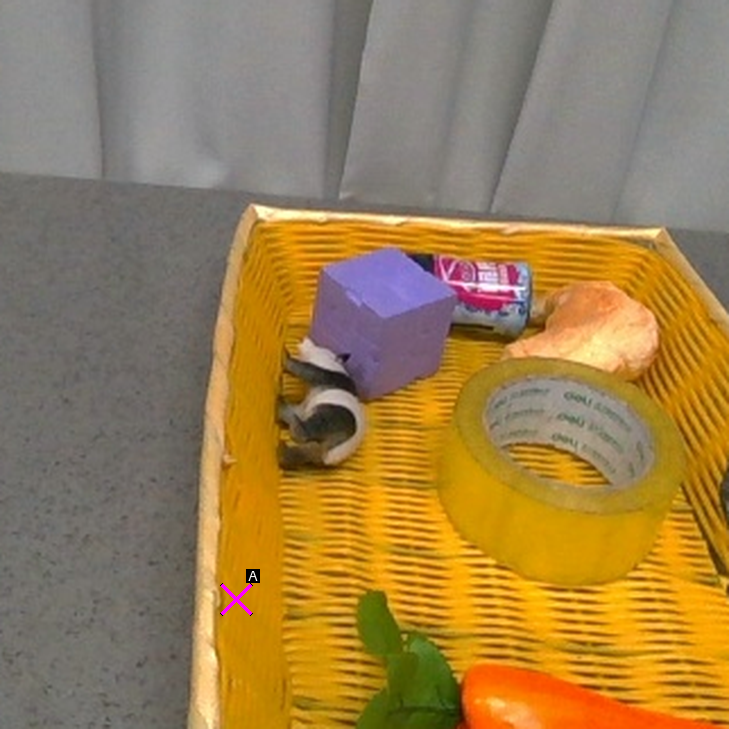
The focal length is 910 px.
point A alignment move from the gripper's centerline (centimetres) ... left 1.7, then down 20.7
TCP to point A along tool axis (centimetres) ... 16.2
